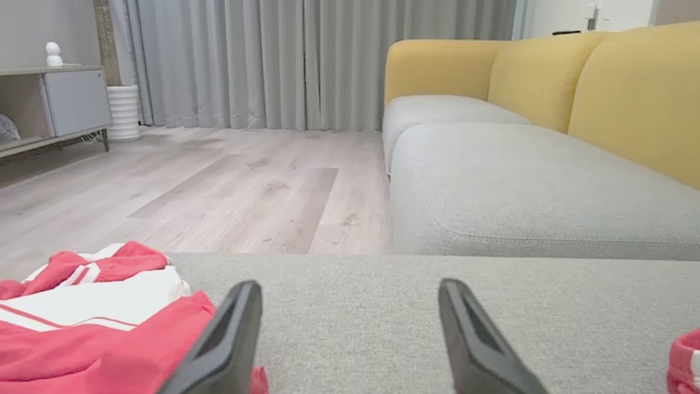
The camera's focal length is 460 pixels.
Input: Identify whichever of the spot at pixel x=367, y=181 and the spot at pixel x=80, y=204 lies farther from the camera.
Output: Looking at the spot at pixel x=367, y=181 and the spot at pixel x=80, y=204, the one further back is the spot at pixel x=367, y=181.
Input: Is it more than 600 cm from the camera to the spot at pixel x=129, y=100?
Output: nope
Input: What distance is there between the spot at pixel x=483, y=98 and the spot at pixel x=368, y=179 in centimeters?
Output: In the real scene, the spot at pixel x=483, y=98 and the spot at pixel x=368, y=179 are separated by 101 cm, point to point.
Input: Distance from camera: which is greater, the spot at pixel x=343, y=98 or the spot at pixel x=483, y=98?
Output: Depth comparison of the spot at pixel x=343, y=98 and the spot at pixel x=483, y=98: the farther is the spot at pixel x=343, y=98.
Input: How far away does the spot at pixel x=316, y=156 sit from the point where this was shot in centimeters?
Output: The camera is separated from the spot at pixel x=316, y=156 by 277 cm.
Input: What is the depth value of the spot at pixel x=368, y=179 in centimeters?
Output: Measured from the camera, the spot at pixel x=368, y=179 is 226 cm away.
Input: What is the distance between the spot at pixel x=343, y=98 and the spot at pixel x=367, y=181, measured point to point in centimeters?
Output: The real-world distance between the spot at pixel x=343, y=98 and the spot at pixel x=367, y=181 is approximately 166 cm.
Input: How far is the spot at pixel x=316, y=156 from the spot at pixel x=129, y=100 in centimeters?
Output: Going straight from the spot at pixel x=316, y=156 to the spot at pixel x=129, y=100 covers 138 cm.
